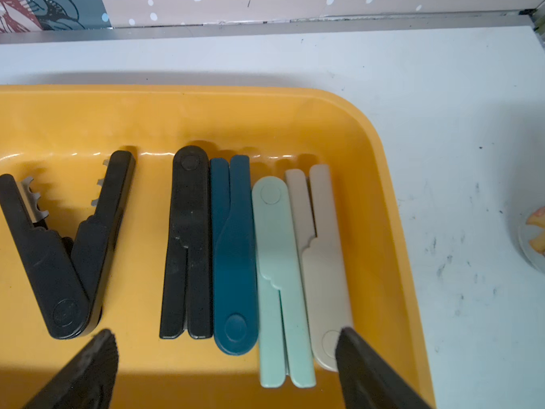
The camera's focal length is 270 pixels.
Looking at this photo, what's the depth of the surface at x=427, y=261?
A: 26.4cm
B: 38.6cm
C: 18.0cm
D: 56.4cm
A
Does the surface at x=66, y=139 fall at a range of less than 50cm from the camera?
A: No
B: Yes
B
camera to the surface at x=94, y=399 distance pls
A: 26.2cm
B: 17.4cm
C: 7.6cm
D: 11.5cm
C
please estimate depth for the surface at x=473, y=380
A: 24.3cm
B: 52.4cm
A
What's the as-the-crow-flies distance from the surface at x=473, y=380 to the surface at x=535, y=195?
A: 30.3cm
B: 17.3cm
B
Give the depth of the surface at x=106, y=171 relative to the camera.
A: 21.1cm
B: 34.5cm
A
